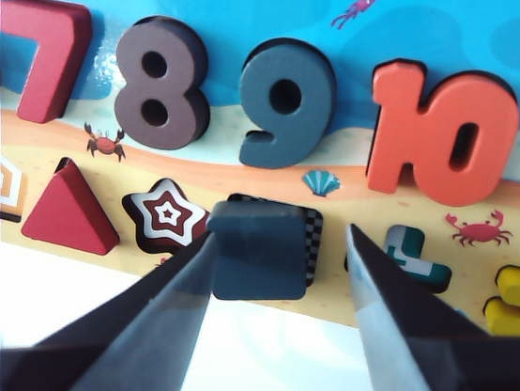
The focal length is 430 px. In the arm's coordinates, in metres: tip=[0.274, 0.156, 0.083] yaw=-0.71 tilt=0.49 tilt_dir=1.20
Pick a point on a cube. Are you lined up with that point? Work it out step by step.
Cube: pixel (260, 248)
Where the gripper would land: (280, 239)
Offset right in the image ≈ -0.006 m
Offset up in the image ≈ -0.004 m
Image right, in the arm's axes = (cos(yaw), sin(yaw)) = (cos(-0.71), sin(-0.71)) = (0.758, -0.652)
Image up, in the arm's axes = (-sin(yaw), cos(yaw)) = (0.652, 0.758)
Move = offset right · image right + offset up · image up = -0.006 · (0.758, -0.652) + (-0.004) · (0.652, 0.758) = (-0.007, 0.001) m
Target = tip + move = (0.274, 0.156) + (-0.007, 0.001) = (0.267, 0.157) m
Distance to move = √((-0.007)² + 0.001²) = 0.007 m
Lined up (within 0.02 m)? 0.007 < 0.02, so yes
